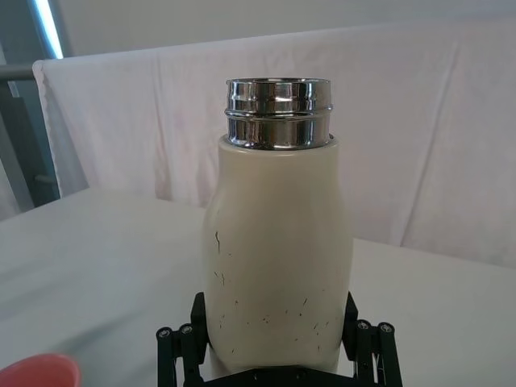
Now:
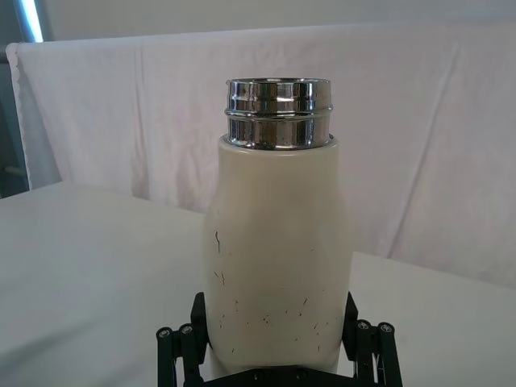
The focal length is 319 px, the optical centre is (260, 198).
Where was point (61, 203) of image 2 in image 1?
[93, 208]
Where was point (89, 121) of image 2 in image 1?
[111, 129]
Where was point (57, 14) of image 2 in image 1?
[74, 28]
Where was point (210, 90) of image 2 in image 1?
[224, 95]
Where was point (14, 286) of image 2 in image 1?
[65, 284]
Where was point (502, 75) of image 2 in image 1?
[502, 68]
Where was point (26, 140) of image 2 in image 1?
[54, 150]
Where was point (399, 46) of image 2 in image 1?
[402, 45]
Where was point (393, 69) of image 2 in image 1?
[397, 67]
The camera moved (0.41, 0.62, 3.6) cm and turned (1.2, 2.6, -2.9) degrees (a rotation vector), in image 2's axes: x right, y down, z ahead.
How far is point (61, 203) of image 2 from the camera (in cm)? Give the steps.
In image 1: (93, 208)
Lens distortion: small
Corrected for the turn = (93, 208) rotated by (-1.2, -2.6, 2.9) degrees = (74, 206)
Disparity in x = 74 − 61 = 13 px
Pixels from centre = 74 − 260 = -186 px
Depth = (focal length × move right − pixels from centre × move ahead) ÷ disparity = (319 × 0.41 − (-186) × 3.6) ÷ 13 = (130.79 − (-669.6)) ÷ 13 = 800.39 ÷ 13 = 61.6 cm
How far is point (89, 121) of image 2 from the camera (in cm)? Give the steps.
In image 1: (111, 129)
Lens distortion: small
Corrected for the turn = (111, 129) rotated by (-1.2, -2.6, 2.9) degrees = (97, 127)
Disparity in x = 97 − 89 = 8 px, too small to triangulate
Depth by eye ≈ 74.0 cm
